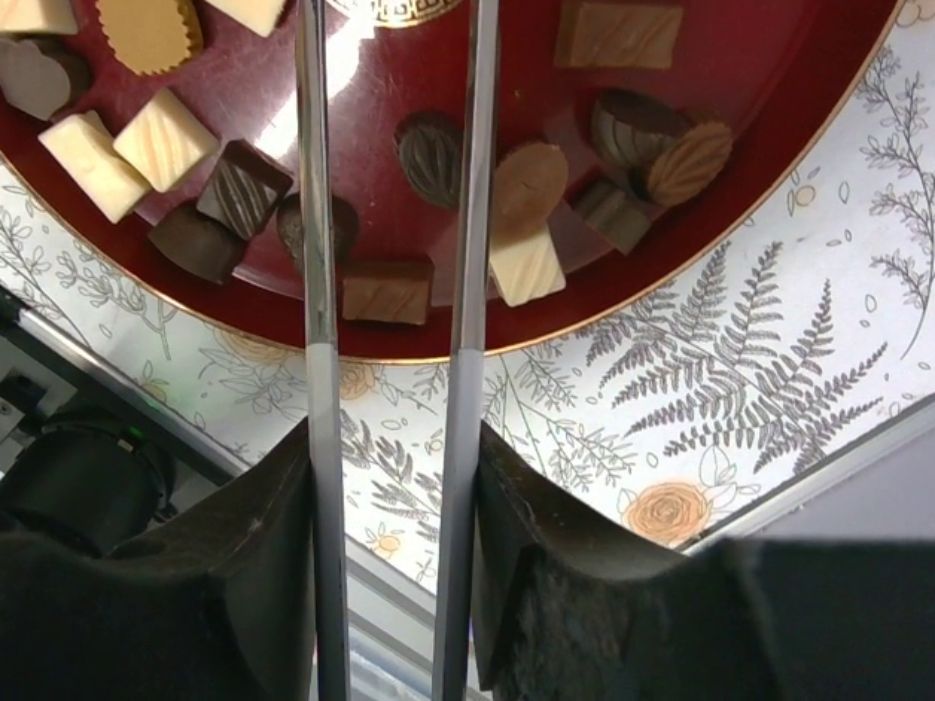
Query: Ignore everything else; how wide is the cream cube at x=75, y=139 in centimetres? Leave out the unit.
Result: 1.6
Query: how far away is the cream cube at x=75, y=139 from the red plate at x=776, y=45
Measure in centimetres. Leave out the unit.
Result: 23.6
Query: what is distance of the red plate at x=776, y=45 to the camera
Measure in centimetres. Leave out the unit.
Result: 21.2
